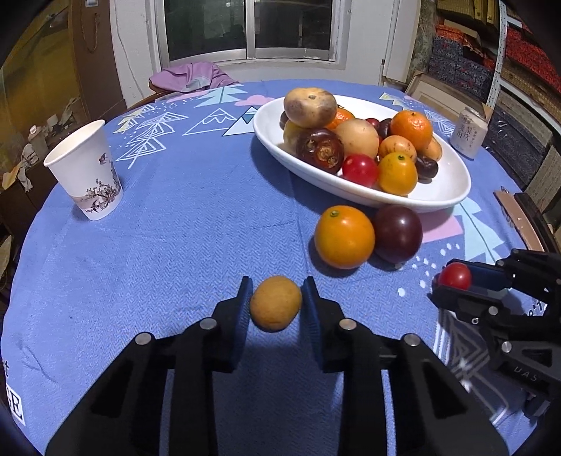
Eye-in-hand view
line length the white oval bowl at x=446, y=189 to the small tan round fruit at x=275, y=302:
0.213 meters
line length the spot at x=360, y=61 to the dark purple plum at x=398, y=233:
1.502 meters
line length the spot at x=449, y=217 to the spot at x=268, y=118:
0.226 meters
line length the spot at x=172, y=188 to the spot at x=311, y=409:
0.208 meters
